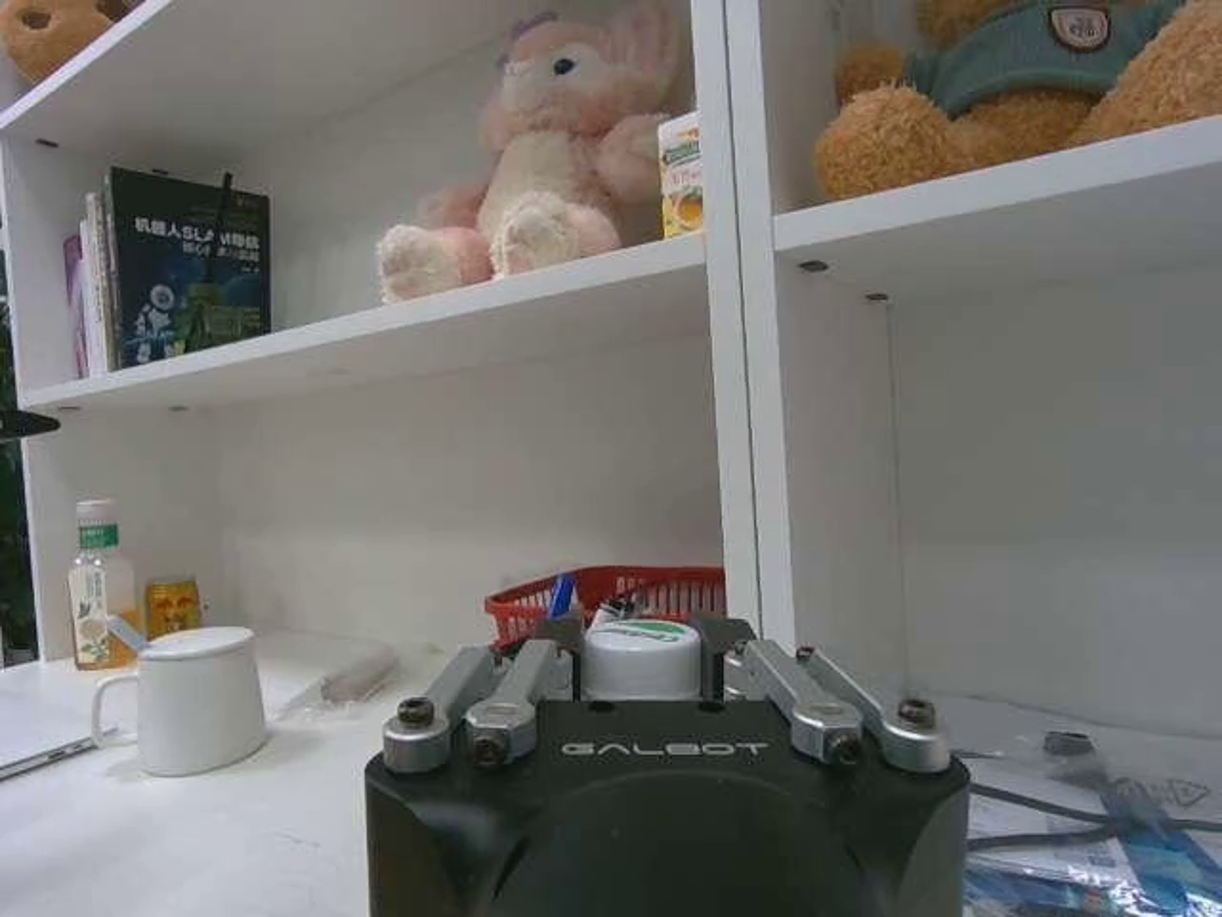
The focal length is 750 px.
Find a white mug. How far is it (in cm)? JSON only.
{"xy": [193, 702], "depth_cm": 57.4}
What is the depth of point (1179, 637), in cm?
49.1
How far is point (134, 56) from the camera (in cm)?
77.4
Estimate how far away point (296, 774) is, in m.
0.563
